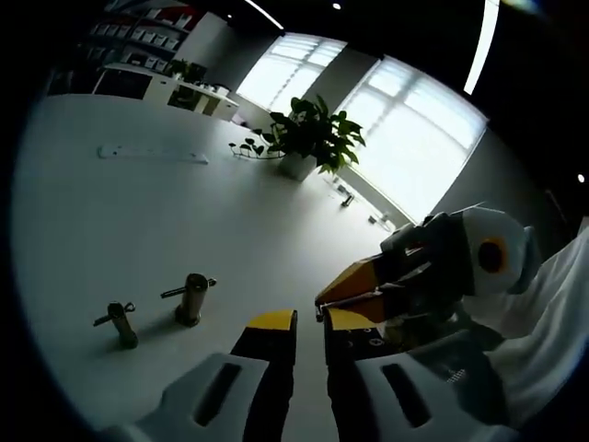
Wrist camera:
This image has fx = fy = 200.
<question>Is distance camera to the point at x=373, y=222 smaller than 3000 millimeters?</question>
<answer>Yes</answer>
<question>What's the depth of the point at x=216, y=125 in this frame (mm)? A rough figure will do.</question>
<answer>786</answer>
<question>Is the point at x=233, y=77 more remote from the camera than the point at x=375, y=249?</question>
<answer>Yes</answer>
